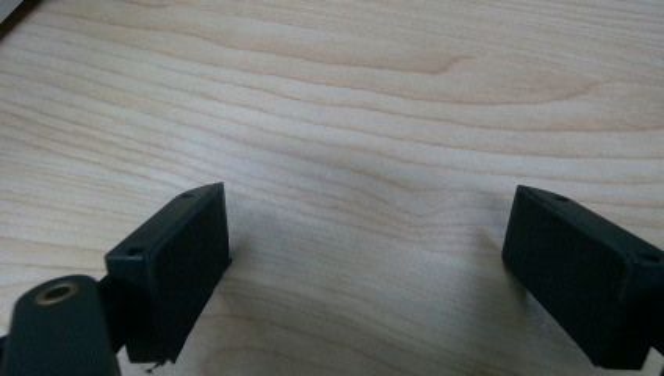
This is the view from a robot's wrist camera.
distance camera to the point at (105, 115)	0.127m
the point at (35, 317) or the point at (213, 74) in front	the point at (35, 317)
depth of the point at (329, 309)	0.095m
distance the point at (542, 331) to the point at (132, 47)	0.180m
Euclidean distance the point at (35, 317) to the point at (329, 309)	0.064m
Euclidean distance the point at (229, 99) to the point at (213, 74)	0.015m
